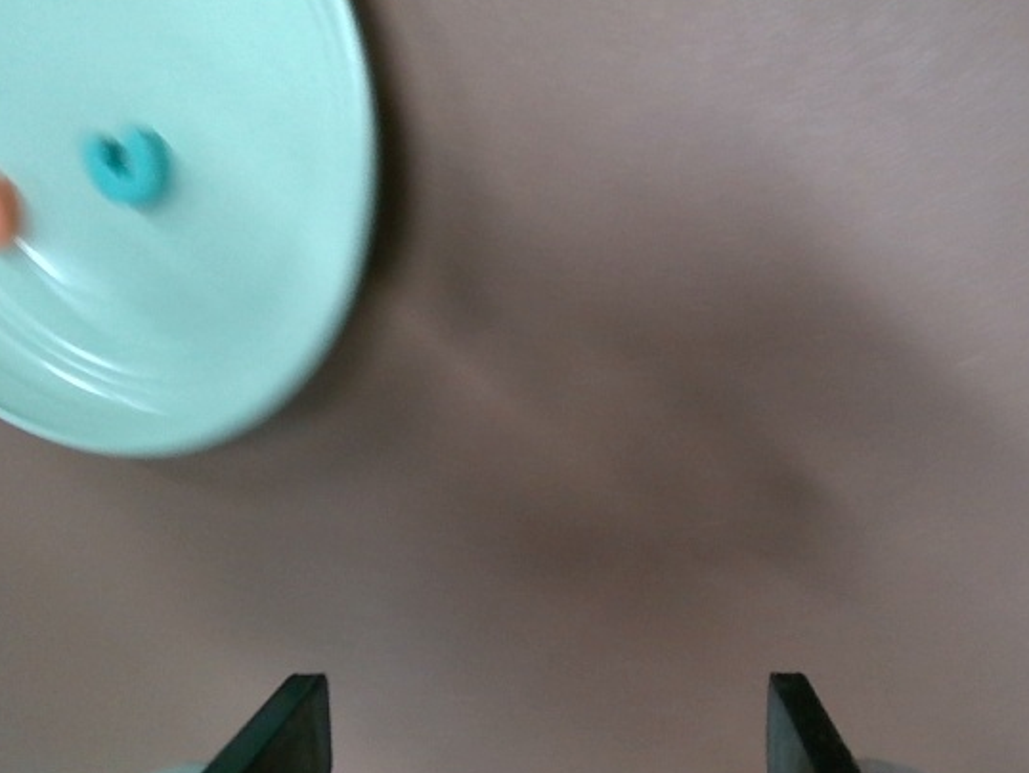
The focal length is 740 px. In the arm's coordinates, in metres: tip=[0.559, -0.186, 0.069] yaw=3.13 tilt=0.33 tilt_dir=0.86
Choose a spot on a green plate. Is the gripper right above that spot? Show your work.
Green plate: pixel (146, 331)
Going straight down, the gripper lands at: (615, 525)
Error right in the image ~ -0.156 m
Error up in the image ~ 0.060 m
Image right, in the arm's axes = (cos(yaw), sin(yaw)) = (cos(3.13), sin(3.13)) = (-1.000, 0.012)
Image up, in the arm's axes = (-sin(yaw), cos(yaw)) = (-0.012, -1.000)
Move = error right * image right + error up * image up = -0.156 * (-1.000, 0.012) + 0.060 * (-0.012, -1.000) = (0.155, -0.062) m
Goal = tip + move = (0.559, -0.186) + (0.155, -0.062) = (0.714, -0.248) m
Distance to move = sqrt(0.155**2 + (-0.062)**2) = 0.167 m
Lined up (within 0.02 m)? 0.167 >= 0.02, so no
